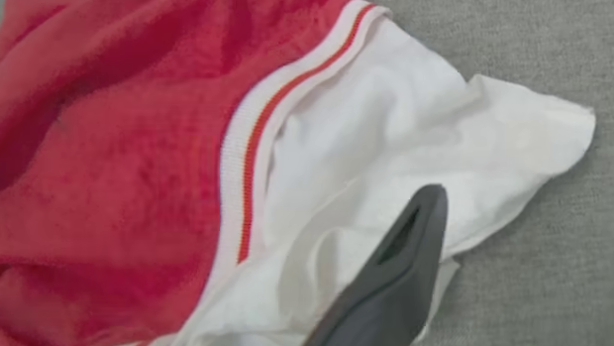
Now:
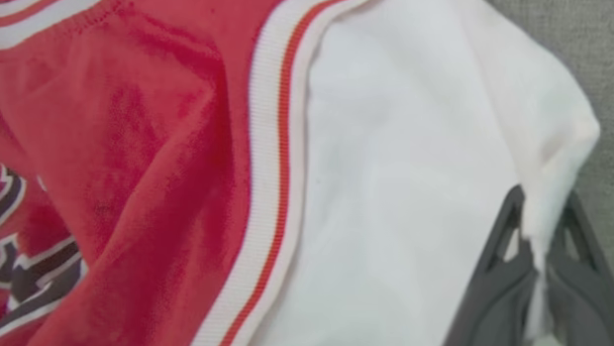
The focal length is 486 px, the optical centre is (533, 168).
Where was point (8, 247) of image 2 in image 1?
out of view
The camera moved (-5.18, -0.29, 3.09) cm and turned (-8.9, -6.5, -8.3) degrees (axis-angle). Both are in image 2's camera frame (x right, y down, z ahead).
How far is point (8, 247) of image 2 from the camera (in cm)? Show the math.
Match in image 1: out of view, so can't triangulate
Depth by eye ≈ 15.1 cm
